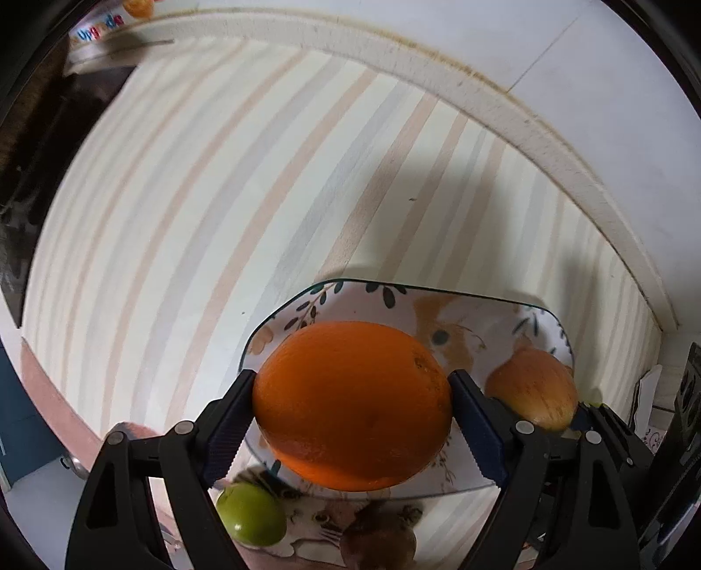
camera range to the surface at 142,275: 16.6 centimeters.
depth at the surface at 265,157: 17.8 centimeters.
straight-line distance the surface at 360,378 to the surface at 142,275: 19.3 centimeters.
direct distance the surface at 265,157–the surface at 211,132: 6.3 centimeters.
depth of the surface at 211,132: 17.4 centimeters.
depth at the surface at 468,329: 18.5 centimeters.
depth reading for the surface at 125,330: 16.2 centimeters.
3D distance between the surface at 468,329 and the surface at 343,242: 11.1 centimeters.
